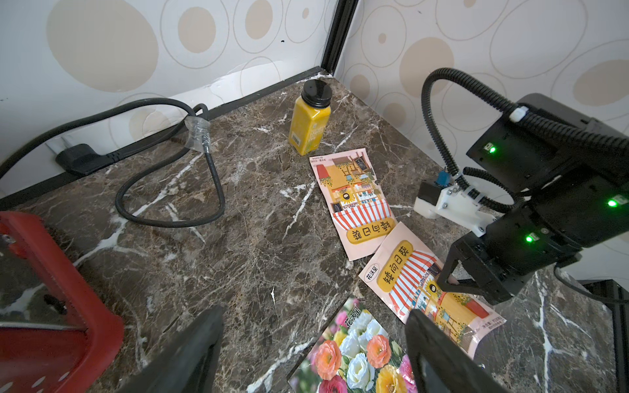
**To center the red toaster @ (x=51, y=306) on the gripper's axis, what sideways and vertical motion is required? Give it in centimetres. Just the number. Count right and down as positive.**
(-19.6, +5.6)

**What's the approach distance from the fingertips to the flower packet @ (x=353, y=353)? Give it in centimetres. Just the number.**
8.8

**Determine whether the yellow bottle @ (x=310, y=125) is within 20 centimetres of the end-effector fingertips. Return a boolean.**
false

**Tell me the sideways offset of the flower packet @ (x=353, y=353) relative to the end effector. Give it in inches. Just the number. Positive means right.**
+1.9

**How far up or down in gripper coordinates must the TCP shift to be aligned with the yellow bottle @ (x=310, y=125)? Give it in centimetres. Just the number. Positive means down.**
-2.7

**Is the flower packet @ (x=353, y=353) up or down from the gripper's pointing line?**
down

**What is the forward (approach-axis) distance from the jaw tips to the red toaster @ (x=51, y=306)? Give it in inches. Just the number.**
2.0

